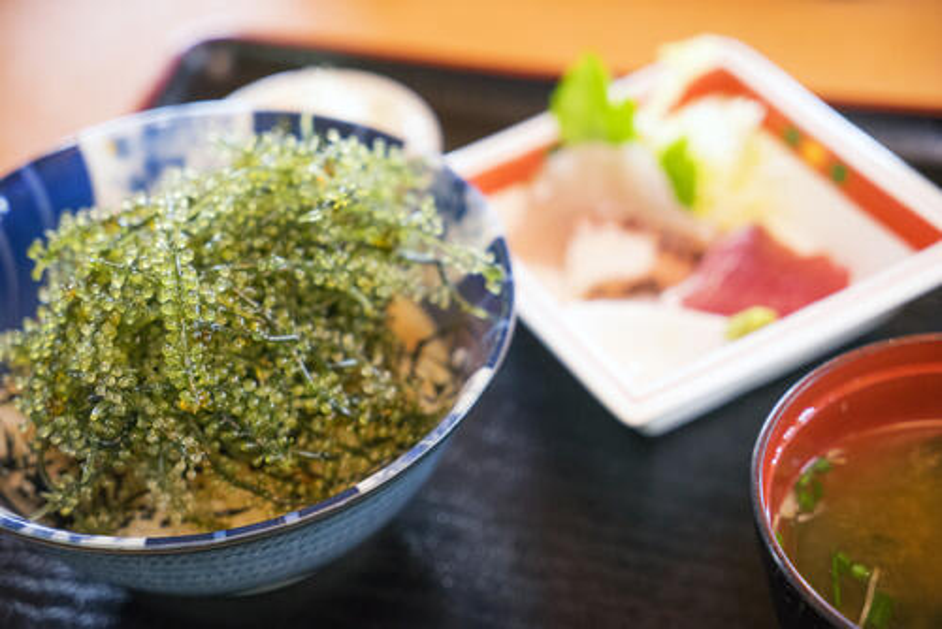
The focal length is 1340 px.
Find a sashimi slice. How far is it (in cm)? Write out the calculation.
Position in the image: (760, 275)
Endpoints: (688, 279), (848, 274)
Span in the image = sqrt((848 - 688)**2 + (279 - 274)**2) = 160 px
Real span ~ 5.2 cm
Depth = focal length * real span / span in the image = 1340 * 5.2 / 160 = 43.5 cm
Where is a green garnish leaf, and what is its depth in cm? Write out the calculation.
Position in the image: (590, 106)
Endpoints: (568, 70), (615, 142)
Span in the image = sqrt((615 - 568)**2 + (142 - 70)**2) = 86 px
Real span ~ 3.0 cm
Depth = focal length * real span / span in the image = 1340 * 3.0 / 86 = 46.7 cm
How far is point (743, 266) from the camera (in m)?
0.438
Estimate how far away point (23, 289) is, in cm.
39.9
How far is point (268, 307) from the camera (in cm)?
34.7
